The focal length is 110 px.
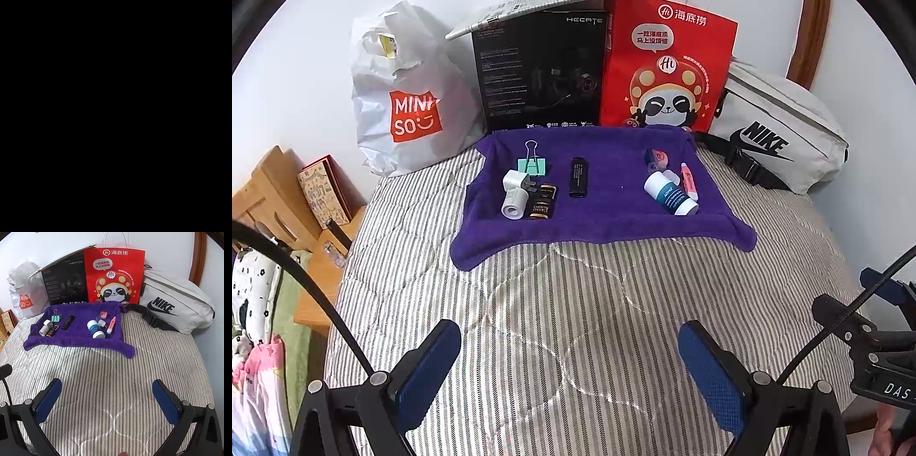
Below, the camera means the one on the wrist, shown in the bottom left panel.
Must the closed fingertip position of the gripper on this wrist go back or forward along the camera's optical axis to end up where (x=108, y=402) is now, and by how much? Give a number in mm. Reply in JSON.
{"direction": "forward", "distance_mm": 95}

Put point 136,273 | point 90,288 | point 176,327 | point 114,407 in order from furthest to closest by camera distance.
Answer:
point 90,288 > point 176,327 > point 136,273 > point 114,407

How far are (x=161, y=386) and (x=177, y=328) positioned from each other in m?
0.38

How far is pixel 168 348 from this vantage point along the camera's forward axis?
0.33 m

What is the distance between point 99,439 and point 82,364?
206mm

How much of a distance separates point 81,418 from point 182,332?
0.47 metres

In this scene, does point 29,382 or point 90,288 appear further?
point 90,288

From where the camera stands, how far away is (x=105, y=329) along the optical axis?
0.37 metres

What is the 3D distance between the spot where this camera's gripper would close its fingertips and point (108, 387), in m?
0.14

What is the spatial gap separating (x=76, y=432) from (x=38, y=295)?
1.832ft

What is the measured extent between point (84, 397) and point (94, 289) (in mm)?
405

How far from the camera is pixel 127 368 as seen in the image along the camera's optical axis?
0.28m

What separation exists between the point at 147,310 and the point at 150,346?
152 mm

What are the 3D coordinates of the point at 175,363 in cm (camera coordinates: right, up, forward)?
(20.4, -5.9, 29.3)

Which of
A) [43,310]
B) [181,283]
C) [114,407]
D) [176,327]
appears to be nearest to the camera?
[114,407]

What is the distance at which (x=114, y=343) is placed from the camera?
0.30m

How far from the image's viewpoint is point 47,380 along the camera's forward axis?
0.25 metres

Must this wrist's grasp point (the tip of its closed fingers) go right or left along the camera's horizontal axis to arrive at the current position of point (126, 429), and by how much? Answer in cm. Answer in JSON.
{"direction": "right", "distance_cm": 4.1}

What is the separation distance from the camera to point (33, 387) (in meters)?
0.23

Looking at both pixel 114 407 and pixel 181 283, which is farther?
pixel 181 283

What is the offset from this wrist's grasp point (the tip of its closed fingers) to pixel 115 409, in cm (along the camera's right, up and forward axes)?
(1.4, -10.9, 8.4)

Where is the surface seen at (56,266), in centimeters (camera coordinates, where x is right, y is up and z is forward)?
(-22.9, 33.5, 31.6)

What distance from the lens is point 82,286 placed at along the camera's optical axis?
0.41 meters

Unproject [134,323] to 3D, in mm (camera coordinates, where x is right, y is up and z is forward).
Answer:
(87, 80, 404)

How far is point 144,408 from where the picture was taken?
0.695 feet

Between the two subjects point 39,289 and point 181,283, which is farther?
point 39,289

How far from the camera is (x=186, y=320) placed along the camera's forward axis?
330mm
